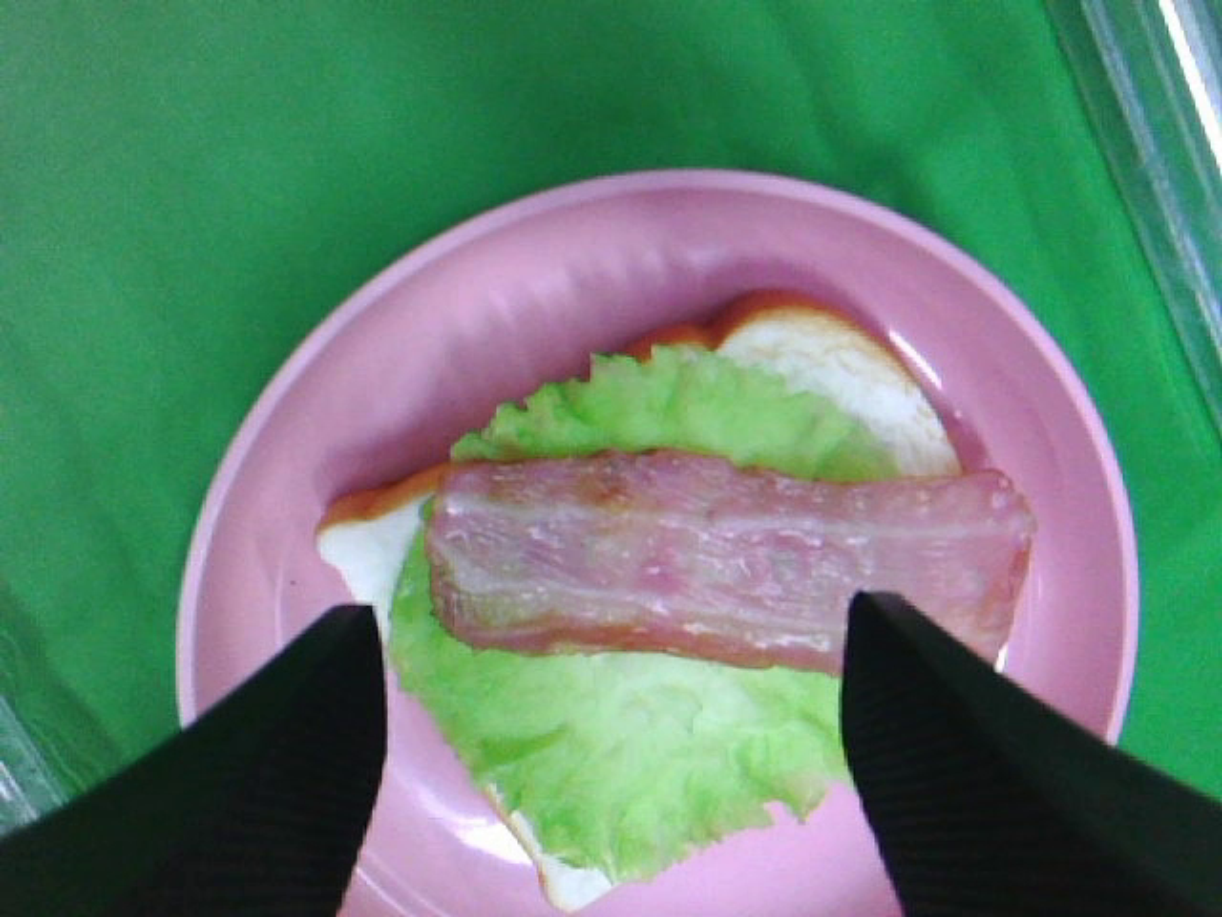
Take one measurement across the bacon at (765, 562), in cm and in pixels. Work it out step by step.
True size ≈ 12.8 cm
Endpoints: (425, 542), (1022, 578)
Size in pixels = sqrt((1022 - 425)^2 + (578 - 542)^2) = 598 px
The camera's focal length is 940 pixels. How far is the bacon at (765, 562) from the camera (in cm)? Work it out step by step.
Distance = focal length * true size / size in pixels = 940 * 12.8 / 598 = 20.1 cm
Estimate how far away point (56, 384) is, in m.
0.210
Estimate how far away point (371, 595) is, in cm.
20.0
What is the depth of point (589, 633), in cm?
20.0
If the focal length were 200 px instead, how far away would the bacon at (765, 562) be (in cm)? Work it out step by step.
Distance = focal length * true size / size in pixels = 200 * 12.8 / 598 = 4.3 cm
